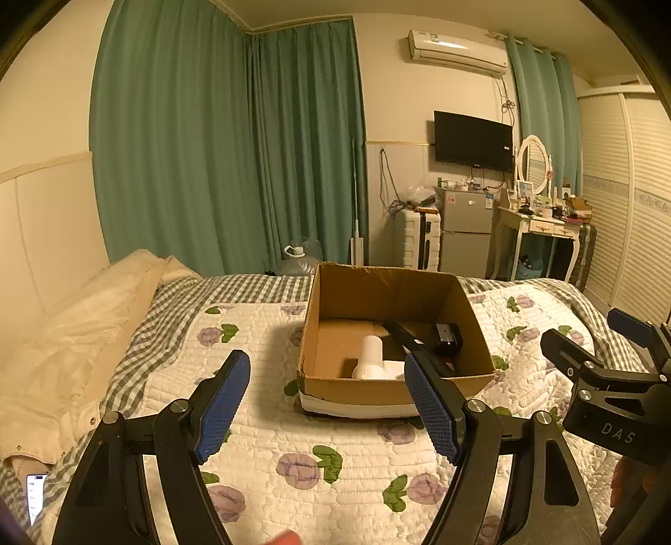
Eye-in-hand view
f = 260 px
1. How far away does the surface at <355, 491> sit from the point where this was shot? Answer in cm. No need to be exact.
21 cm or so.
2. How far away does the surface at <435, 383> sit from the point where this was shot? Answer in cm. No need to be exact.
9 cm or so.
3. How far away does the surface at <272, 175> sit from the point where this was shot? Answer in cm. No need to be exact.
207 cm or so.
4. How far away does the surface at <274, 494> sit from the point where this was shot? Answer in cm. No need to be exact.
20 cm or so.
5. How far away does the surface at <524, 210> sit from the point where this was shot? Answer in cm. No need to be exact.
142 cm or so.
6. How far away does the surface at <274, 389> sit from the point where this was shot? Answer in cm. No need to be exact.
33 cm or so.
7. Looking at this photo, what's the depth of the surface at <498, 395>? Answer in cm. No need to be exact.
It's roughly 28 cm from the lens.
